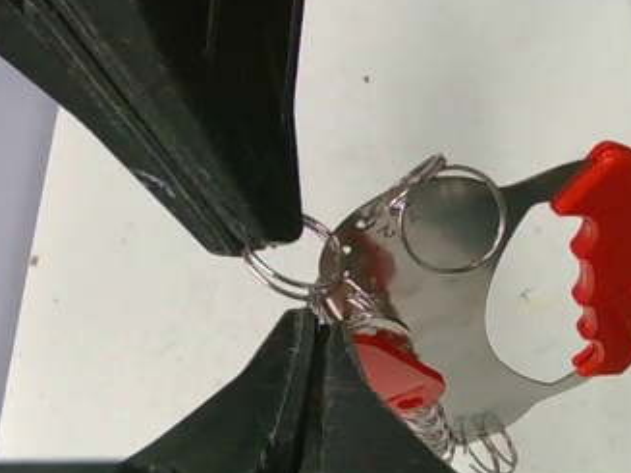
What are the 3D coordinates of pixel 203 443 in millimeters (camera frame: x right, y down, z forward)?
(-12, 23, 85)

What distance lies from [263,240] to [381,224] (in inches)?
1.05

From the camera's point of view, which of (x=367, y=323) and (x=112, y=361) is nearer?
(x=367, y=323)

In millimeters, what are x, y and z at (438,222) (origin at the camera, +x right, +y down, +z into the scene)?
(27, -3, 163)

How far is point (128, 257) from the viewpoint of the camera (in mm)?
788

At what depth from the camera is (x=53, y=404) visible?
78.0 centimetres

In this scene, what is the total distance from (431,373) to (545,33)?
1.515 feet

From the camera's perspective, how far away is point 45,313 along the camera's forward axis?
2.769 feet

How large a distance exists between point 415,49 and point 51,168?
0.515 metres

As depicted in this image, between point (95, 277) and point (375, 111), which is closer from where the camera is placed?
point (375, 111)

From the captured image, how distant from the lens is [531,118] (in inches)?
21.91

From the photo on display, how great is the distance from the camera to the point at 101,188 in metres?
0.866

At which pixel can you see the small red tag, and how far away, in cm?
(394,369), 17.3 cm

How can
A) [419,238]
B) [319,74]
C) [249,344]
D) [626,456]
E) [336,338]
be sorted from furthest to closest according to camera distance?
[319,74] → [249,344] → [626,456] → [419,238] → [336,338]

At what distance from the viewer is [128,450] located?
68.8 centimetres

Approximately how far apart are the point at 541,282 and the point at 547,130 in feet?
0.380

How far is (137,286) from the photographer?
762 millimetres

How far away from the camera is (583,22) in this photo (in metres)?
0.559
